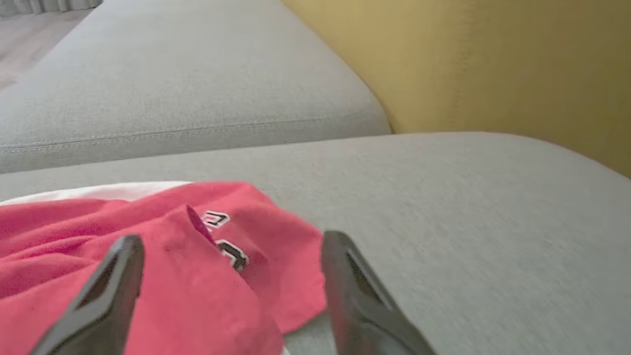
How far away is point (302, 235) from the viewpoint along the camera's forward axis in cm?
22.4

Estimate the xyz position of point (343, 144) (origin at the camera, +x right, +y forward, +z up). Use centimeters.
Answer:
(2.4, 42.3, 3.0)

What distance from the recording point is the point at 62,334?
0.071m

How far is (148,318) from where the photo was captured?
162 millimetres

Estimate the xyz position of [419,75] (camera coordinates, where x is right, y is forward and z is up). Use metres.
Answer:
(0.121, 0.583, 0.123)

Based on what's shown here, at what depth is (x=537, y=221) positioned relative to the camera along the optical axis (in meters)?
0.309

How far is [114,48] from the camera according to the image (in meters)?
0.694

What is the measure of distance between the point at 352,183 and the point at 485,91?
27.7 centimetres

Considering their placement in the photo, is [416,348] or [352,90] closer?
[416,348]

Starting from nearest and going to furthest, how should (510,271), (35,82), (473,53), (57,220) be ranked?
(57,220) → (510,271) → (473,53) → (35,82)

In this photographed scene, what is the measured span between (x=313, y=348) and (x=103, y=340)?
0.447 feet

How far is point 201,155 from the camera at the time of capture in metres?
0.384

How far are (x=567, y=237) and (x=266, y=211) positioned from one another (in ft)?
0.623

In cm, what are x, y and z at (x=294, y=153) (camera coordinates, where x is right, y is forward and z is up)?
(-1.9, 39.0, 2.1)

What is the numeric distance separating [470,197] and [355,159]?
0.093 metres

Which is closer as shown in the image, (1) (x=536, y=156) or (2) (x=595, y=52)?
(1) (x=536, y=156)

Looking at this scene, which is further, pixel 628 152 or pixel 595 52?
pixel 628 152

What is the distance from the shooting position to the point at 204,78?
0.590 meters

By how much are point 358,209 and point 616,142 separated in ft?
1.486

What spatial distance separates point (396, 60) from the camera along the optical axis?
2.049 feet

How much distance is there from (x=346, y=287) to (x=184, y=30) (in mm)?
793

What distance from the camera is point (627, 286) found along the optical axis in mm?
260

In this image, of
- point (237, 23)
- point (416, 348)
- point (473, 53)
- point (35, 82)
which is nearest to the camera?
point (416, 348)
